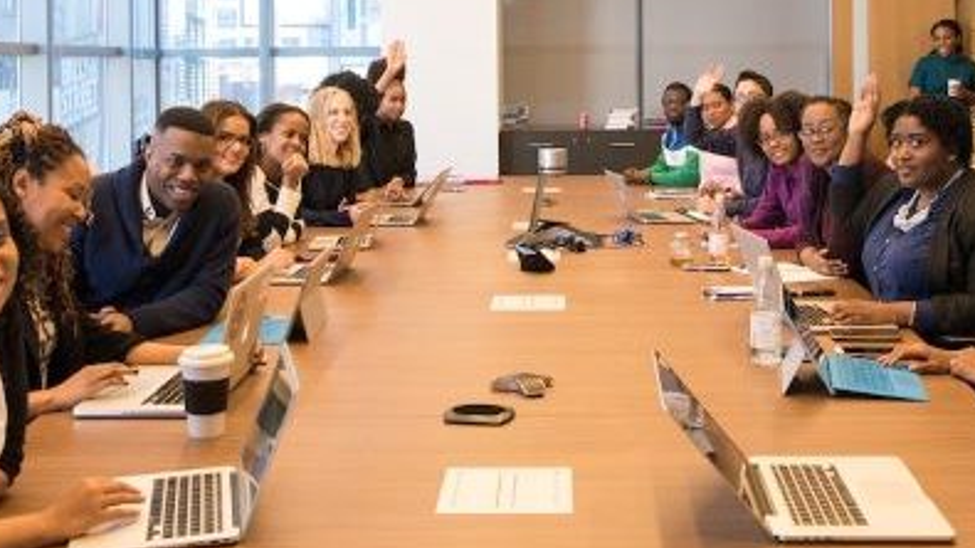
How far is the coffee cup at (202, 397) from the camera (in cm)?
244.5
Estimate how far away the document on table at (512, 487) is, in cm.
212.0
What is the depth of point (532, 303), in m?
3.89
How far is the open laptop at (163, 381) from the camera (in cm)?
272.5
